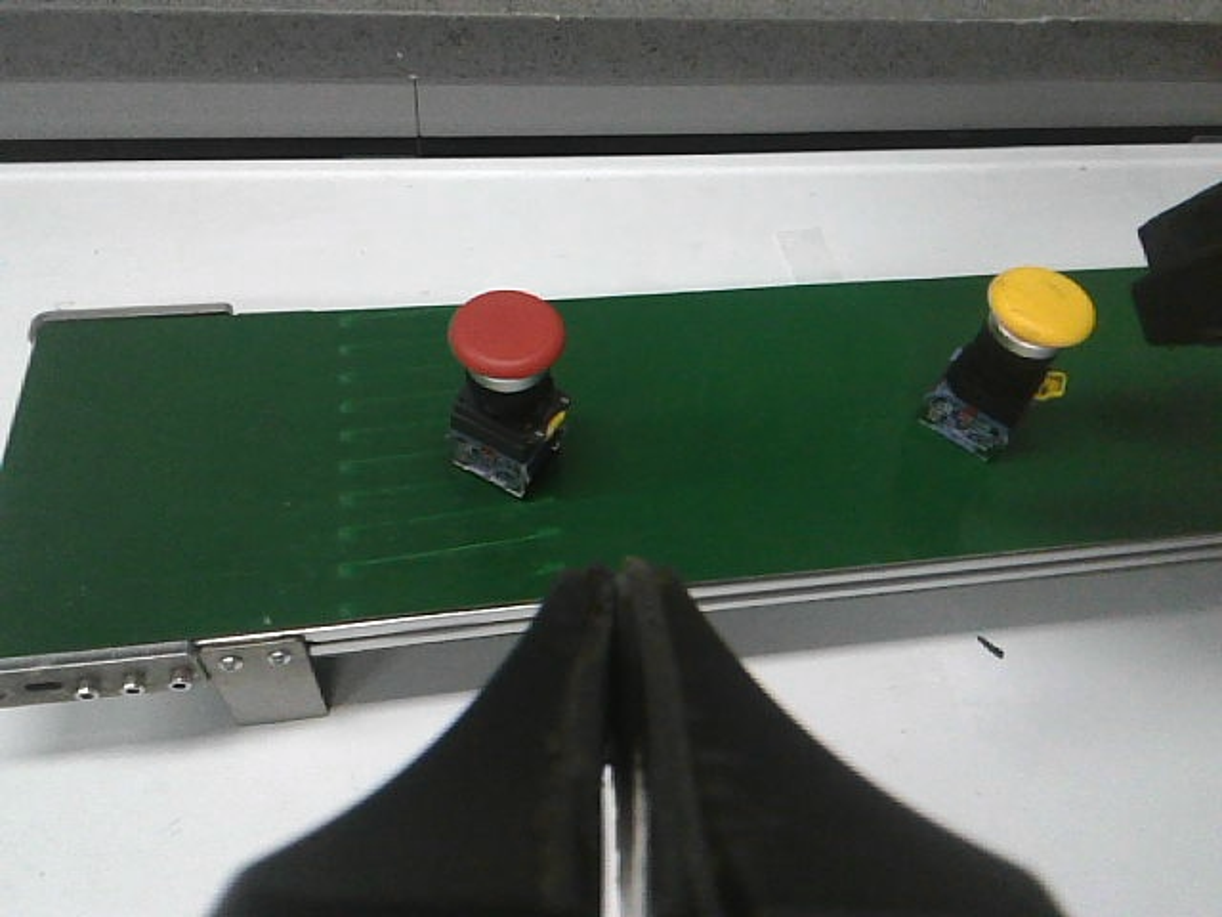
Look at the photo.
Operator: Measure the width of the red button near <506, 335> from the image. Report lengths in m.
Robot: I'd estimate 0.039 m.
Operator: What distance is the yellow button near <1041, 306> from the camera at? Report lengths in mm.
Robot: Depth: 346 mm.
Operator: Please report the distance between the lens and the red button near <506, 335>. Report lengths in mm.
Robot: Looks like 321 mm.
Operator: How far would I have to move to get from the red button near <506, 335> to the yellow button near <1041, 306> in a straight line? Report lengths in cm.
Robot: Around 19.5 cm, point to point.
